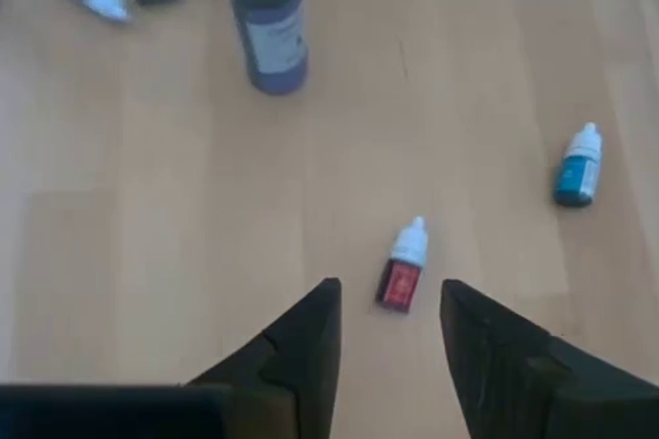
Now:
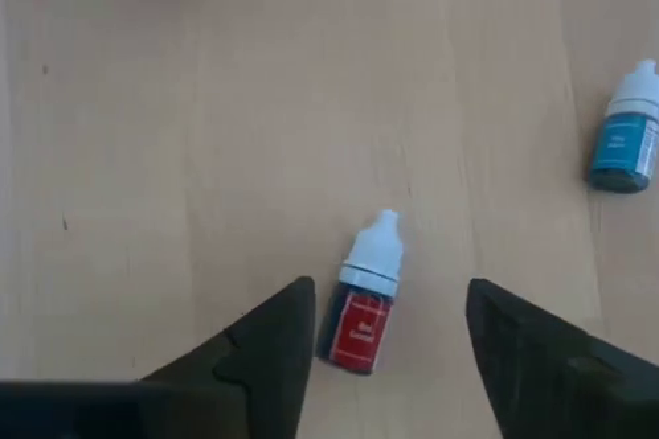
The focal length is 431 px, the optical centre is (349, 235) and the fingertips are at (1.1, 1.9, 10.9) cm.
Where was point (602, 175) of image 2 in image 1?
[561, 195]
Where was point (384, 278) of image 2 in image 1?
[416, 256]
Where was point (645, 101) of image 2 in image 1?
[586, 148]
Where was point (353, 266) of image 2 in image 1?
[398, 248]
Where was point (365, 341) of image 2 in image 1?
[405, 291]
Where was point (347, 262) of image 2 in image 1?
[394, 247]
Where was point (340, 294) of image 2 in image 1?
[389, 265]
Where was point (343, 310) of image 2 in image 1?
[391, 273]
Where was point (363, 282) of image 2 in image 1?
[403, 258]
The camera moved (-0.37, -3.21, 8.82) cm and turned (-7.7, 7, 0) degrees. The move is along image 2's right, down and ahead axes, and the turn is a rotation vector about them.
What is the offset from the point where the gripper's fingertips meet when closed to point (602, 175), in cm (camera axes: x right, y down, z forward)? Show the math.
Same point in image 1: (561, 195)
Lens distortion: small
Corrected for the turn = (561, 195) rotated by (7.7, -7, 0) degrees = (503, 139)
Disparity in x = 503 - 602 = -99 px
Pixels from centre = 503 - 349 = 154 px
Depth = (focal length · move right - pixels from centre · move ahead) / disparity = (431 · (-0.37) - 154 · 8.82) / (-99) = (-159.47 - 1358.28) / (-99) = -1517.75 / (-99) = 15.3 cm
Right of the camera ≈ 9.1 cm
Down from the camera ≈ -2.2 cm
From the fingertips = (right, down, depth) - fingertips = (9.1, -2.2, 15.3) - (1.1, 1.9, 10.9) = (8.0, -4.1, 4.4) cm
Between the fingers? no
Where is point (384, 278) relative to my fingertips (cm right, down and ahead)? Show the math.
Same point in image 1: (416, 256)
Lens distortion: small
Corrected for the turn = (416, 256) rotated by (7.7, -7, 0) degrees = (363, 198)
Disparity in y = 198 - 278 = -80 px
Pixels from centre = 198 - 235 = -37 px
Depth = (focal length · move down - pixels from centre · move ahead) / disparity = (431 · (-3.21) - (-37) · 8.82) / (-80) = (-1383.51 - (-326.34)) / (-80) = -1057.17 / (-80) = 13.2 cm
Right of the camera = (x - centre x) · depth / focal length = (384 - 349) · 13.2 / 431 = 1.1 cm
Down from the camera = (y - centre y) · depth / focal length = (278 - 235) · 13.2 / 431 = 1.3 cm
From the fingertips = (right, down, depth) - fingertips = (1.1, 1.3, 13.2) - (1.1, 1.9, 10.9) = (0.0, -0.6, 2.3) cm
Between the fingers? no
